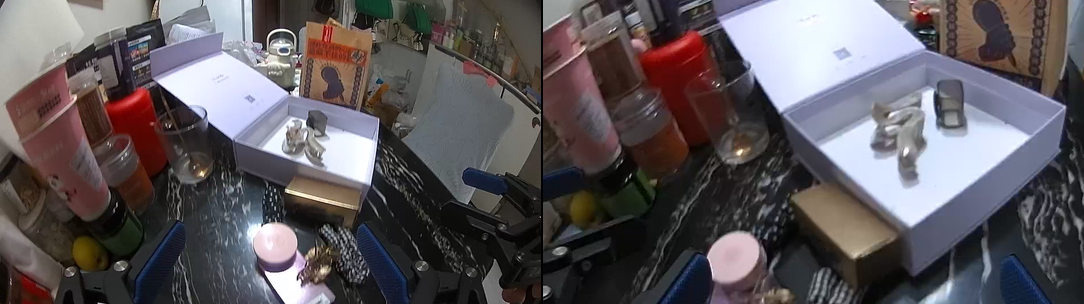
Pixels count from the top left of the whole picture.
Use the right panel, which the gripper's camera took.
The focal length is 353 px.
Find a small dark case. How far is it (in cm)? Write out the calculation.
Position in the image: (948, 105)
Endpoints: (946, 79), (952, 130)
Apparent size = sqrt((952 - 946)^2 + (130 - 79)^2) = 51 px
Physical size ≈ 6.2 cm
Distance from the camera = focal length * physical size / apparent size = 353 * 6.2 / 51 = 42.9 cm
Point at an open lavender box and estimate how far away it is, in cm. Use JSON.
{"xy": [988, 199], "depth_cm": 28.4}
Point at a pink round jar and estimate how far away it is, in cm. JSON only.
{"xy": [737, 262], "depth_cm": 26.1}
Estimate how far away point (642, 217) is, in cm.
37.8
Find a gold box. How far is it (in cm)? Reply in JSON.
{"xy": [846, 233], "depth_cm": 26.3}
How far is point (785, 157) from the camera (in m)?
0.42
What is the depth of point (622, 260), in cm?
32.4
